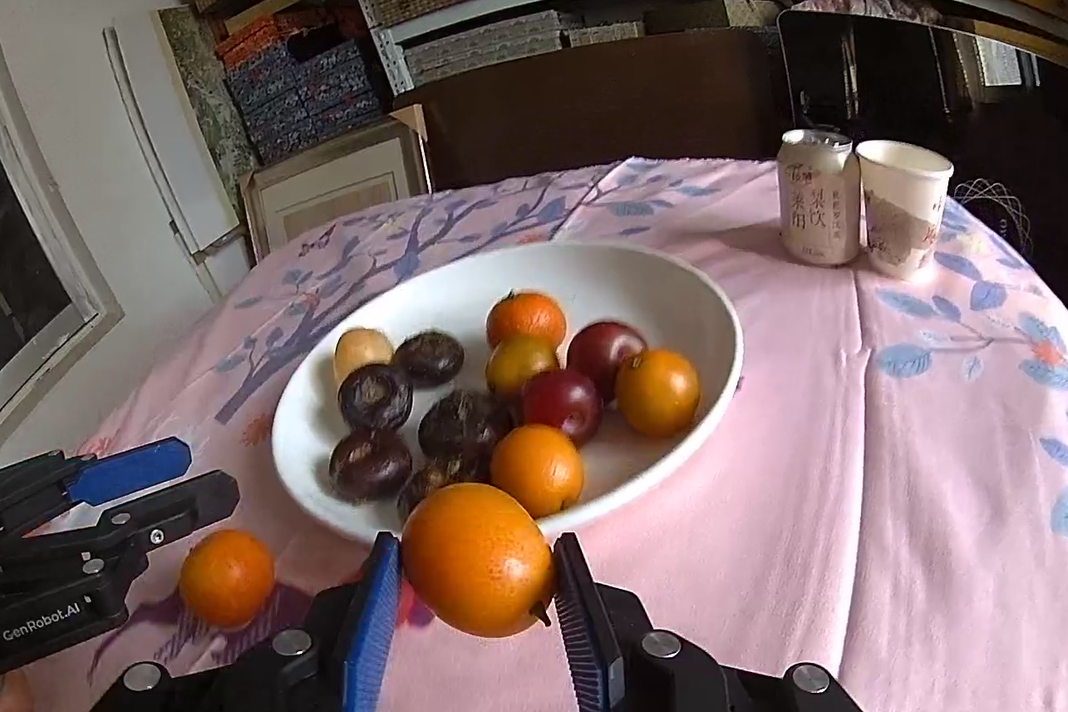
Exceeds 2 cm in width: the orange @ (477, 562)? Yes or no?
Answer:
Yes
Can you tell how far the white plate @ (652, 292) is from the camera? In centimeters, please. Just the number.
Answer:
29.5
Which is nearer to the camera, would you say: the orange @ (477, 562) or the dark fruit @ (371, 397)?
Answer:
orange
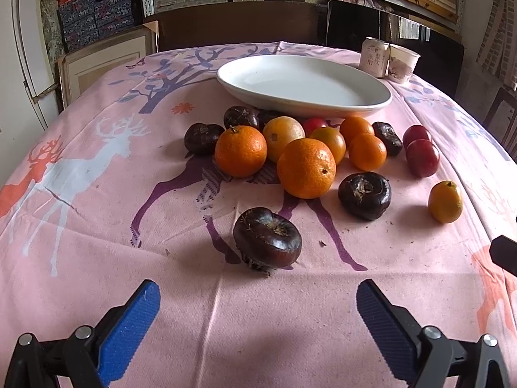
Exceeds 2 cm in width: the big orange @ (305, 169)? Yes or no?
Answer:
Yes
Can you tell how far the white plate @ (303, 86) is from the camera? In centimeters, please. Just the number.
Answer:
33.5
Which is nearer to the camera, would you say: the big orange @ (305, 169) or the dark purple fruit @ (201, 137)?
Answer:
big orange
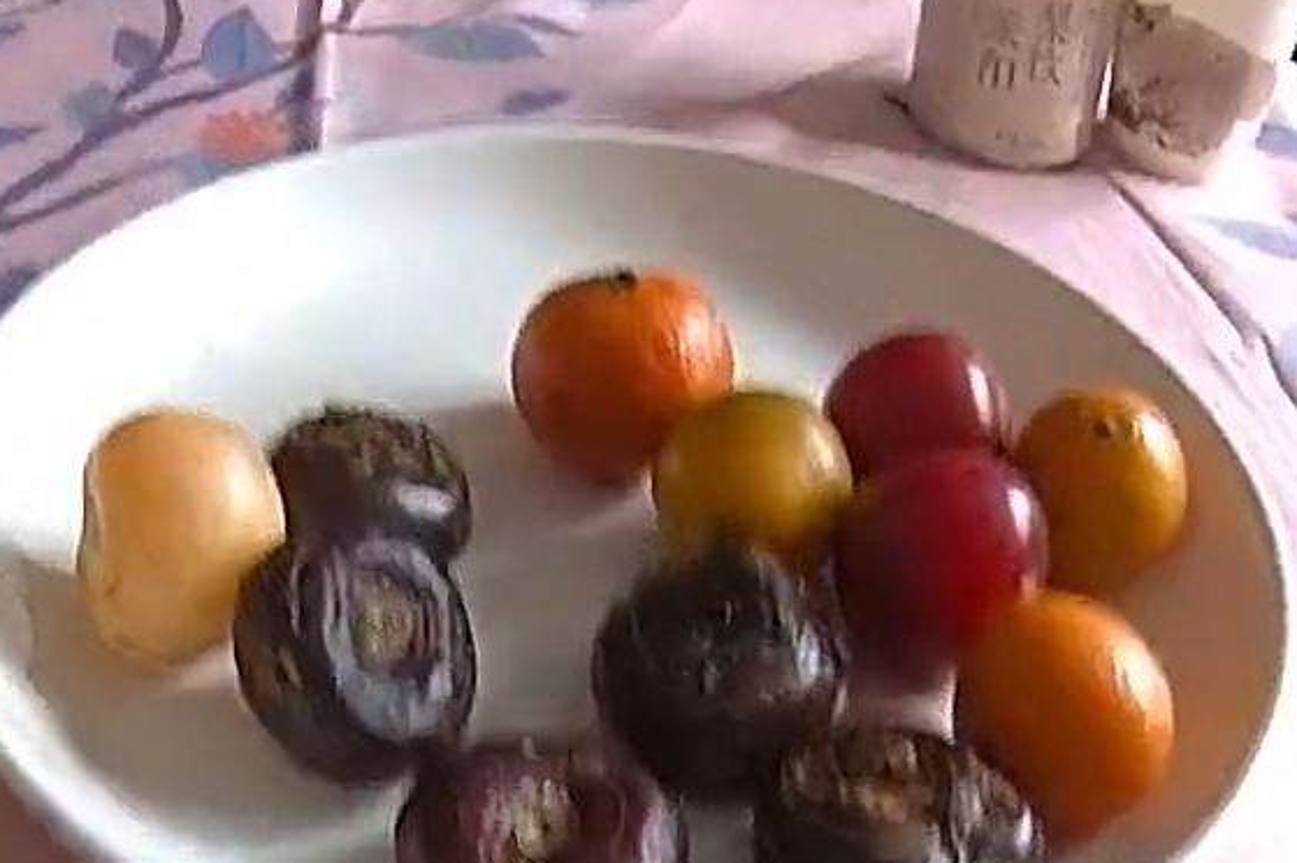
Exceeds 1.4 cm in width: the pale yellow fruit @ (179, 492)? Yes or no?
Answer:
Yes
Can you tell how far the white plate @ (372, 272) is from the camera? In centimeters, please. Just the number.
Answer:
33.3
